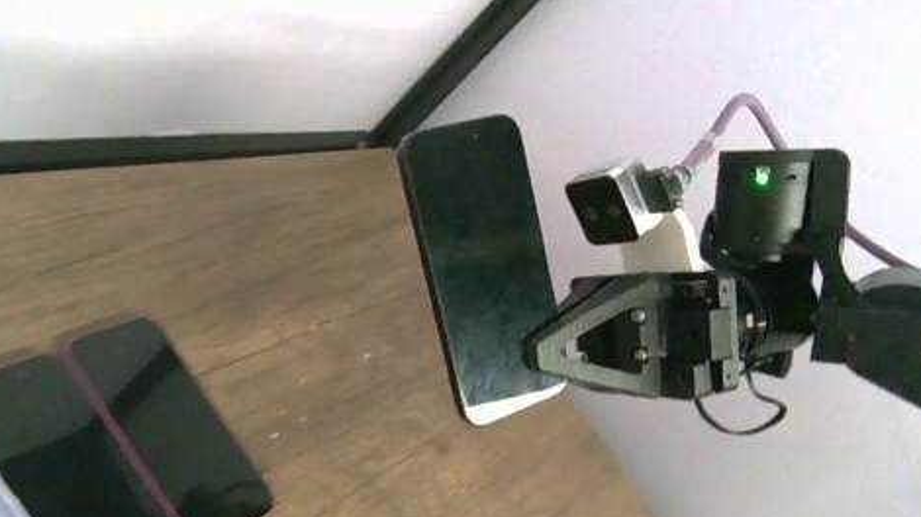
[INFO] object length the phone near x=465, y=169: 0.145m.
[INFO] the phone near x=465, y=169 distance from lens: 0.368m.
